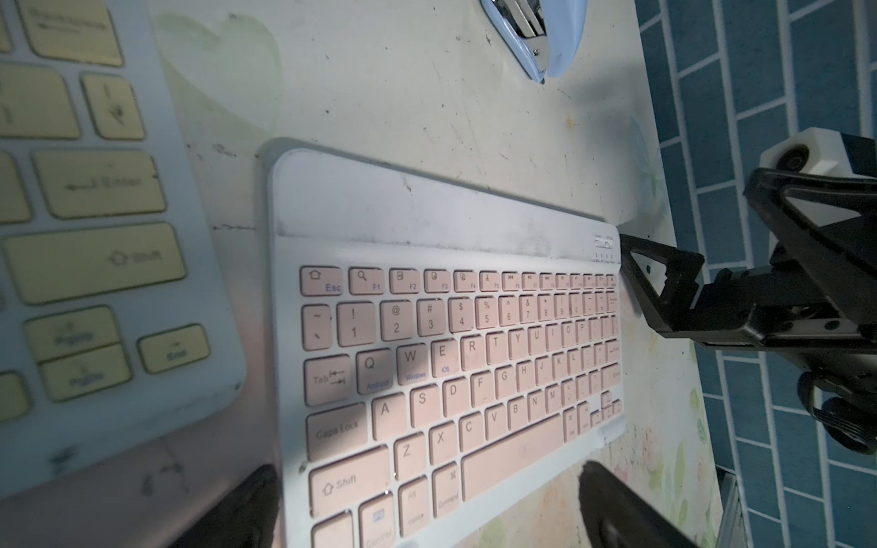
If I want the jaws centered on the pink keypad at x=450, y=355 vertically in the wrist view, how far up or down do I go? up 0.005 m
In the direction the fingers point, how far is the pink keypad ahead of the jaws? approx. 0.044 m
what's the side-to-side gap from the fingers to the pink keypad right 0.009 m
